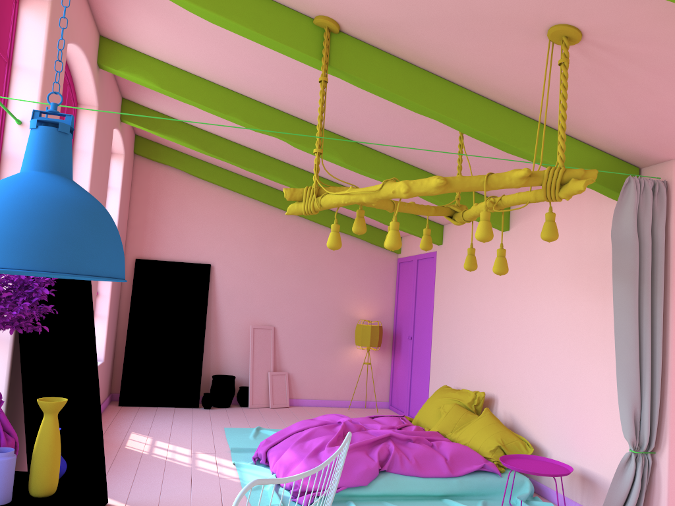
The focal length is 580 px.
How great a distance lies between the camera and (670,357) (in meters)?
4.25

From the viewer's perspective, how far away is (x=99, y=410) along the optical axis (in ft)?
15.1

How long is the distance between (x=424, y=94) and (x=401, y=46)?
0.39 meters

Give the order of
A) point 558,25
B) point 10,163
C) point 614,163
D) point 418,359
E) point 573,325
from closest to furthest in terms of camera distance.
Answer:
1. point 558,25
2. point 10,163
3. point 614,163
4. point 573,325
5. point 418,359

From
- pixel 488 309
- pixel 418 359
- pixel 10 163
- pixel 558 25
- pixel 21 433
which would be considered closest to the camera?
pixel 558 25

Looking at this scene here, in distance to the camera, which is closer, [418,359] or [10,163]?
[10,163]

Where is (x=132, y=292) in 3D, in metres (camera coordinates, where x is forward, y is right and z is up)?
(8.95, -3.13, -0.50)

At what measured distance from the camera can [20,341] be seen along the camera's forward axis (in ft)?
11.6

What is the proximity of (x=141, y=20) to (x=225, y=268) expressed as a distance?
494 cm

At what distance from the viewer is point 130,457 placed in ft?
19.4

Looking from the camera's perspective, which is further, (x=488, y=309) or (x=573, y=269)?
(x=488, y=309)

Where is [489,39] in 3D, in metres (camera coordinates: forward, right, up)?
(3.66, 0.95, 1.38)

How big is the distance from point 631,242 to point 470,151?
1.73 m

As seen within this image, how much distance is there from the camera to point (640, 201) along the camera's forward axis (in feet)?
14.3

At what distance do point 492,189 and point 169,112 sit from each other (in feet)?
17.3

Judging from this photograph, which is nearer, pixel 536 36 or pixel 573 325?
pixel 536 36

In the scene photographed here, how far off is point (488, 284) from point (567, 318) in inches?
62.1

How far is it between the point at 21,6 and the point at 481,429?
17.5 ft

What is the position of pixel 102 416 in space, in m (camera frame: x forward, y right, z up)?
(7.74, -3.11, -2.08)

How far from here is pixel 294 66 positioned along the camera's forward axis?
16.2 feet

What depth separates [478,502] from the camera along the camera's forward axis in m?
5.24

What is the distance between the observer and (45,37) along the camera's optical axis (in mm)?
3937

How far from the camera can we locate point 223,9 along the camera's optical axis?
3952 mm
